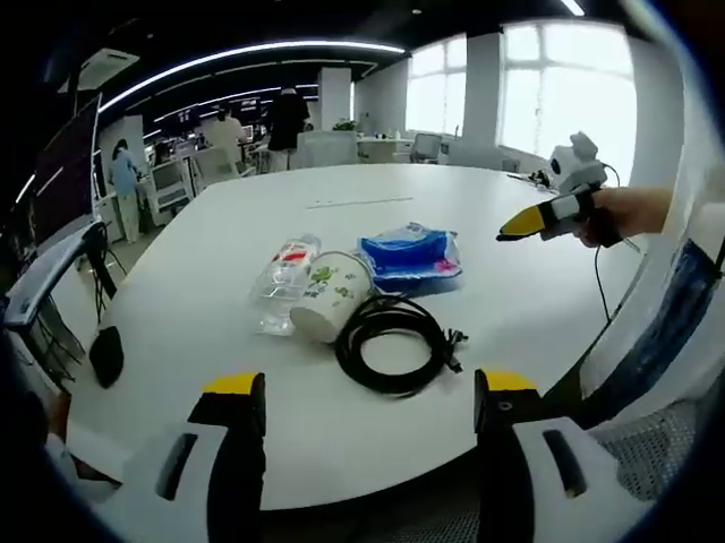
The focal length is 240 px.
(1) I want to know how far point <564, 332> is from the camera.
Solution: 9.4 in
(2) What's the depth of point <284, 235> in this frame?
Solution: 17.5 in
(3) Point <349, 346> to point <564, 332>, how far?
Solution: 11.3 in
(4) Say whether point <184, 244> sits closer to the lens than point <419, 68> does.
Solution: yes
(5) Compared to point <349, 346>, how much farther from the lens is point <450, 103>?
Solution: 106.7 in
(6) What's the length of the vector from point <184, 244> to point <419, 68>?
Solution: 191.8 in
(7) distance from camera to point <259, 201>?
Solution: 25.0 in
